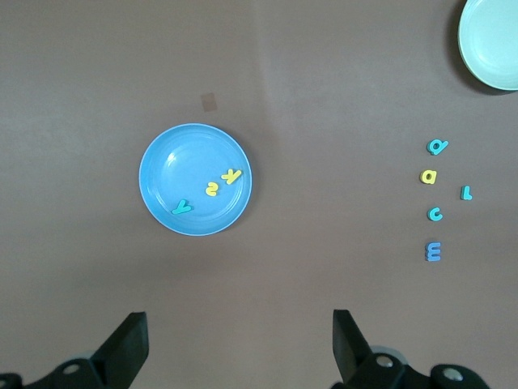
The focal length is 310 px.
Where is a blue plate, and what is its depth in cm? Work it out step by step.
Pixel: (184, 164)
Edges: (139, 179), (252, 179)
Span in pixels = 252 - 139 = 113 px
True span ≈ 19.8 cm
Depth = focal length * true span / span in pixels = 310 * 19.8 / 113 = 54.3 cm
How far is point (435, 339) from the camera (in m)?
0.625
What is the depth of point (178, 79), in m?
0.547
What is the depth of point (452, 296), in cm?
61.0
